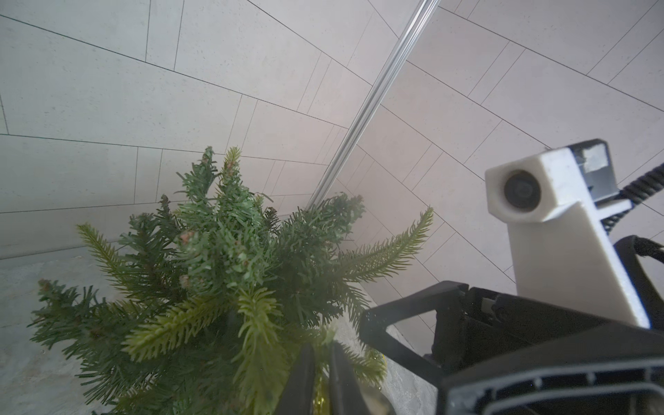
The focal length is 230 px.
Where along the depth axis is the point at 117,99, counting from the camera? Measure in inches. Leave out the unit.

13.6

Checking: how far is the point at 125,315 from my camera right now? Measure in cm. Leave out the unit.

15.7

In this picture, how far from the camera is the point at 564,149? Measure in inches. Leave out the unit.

5.1

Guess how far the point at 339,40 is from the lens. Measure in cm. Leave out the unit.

50.6

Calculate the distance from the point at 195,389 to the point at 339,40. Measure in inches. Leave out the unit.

23.6

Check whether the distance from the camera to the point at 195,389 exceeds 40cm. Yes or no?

no

